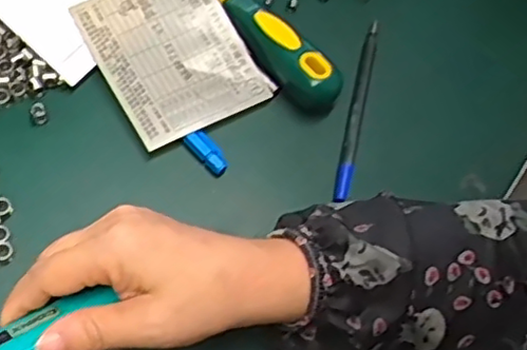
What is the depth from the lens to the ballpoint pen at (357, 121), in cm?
41.9
